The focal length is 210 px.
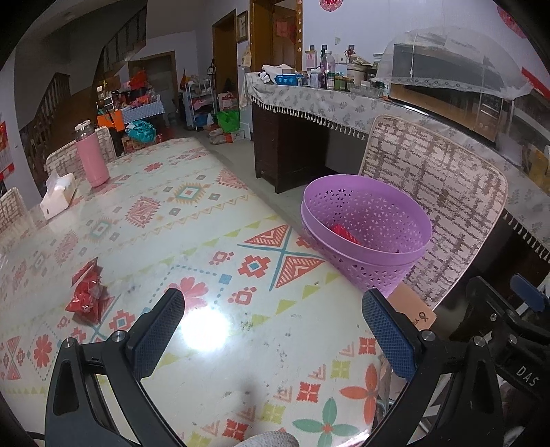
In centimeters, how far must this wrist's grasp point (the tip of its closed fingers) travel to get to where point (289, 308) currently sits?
7.8

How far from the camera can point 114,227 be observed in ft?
0.945

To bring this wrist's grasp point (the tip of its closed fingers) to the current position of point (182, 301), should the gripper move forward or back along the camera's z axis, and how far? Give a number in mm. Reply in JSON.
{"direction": "back", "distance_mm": 30}

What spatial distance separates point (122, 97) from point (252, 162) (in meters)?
2.283

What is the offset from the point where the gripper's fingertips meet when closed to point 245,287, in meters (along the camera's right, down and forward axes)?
(-0.029, 0.027, 0.082)

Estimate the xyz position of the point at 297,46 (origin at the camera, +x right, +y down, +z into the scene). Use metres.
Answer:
(0.219, -1.692, 1.425)

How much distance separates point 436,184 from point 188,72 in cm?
525.1

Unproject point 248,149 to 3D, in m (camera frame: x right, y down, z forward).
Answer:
(-0.326, -1.011, 2.582)

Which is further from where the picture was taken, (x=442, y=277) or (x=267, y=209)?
(x=442, y=277)

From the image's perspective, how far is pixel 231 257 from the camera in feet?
0.804

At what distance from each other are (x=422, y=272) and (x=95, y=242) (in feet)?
2.400

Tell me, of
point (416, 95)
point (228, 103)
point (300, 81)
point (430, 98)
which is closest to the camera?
point (430, 98)

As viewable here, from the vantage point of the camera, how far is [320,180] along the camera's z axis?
1.146 feet

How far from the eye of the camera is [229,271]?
229 millimetres

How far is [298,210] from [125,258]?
56.27 inches

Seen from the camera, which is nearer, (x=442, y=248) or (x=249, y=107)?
(x=442, y=248)

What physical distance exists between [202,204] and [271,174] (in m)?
1.470

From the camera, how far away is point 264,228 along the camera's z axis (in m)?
0.283

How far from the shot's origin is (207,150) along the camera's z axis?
20.84 inches

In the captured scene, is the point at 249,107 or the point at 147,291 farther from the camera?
the point at 249,107

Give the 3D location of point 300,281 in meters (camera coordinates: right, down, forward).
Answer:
(0.028, 0.056, 0.218)

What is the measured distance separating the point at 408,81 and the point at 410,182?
0.512 meters

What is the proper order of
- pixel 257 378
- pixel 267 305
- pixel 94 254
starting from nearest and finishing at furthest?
pixel 257 378 < pixel 267 305 < pixel 94 254

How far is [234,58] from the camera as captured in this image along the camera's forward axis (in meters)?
2.681

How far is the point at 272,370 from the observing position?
0.148 m

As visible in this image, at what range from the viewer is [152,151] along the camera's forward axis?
56.8 centimetres

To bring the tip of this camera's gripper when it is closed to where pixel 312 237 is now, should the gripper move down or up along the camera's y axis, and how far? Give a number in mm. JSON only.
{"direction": "up", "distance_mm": 23}
